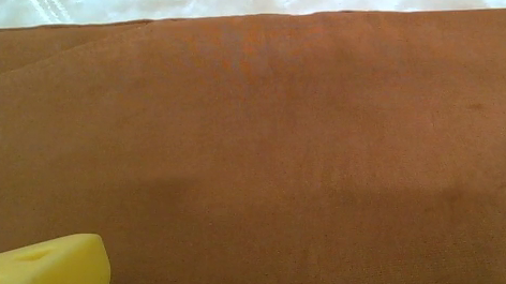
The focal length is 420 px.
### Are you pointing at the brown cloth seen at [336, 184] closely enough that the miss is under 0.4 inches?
no

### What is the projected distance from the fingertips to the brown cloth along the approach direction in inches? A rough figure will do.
2

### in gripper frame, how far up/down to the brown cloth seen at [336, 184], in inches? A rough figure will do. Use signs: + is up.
-1

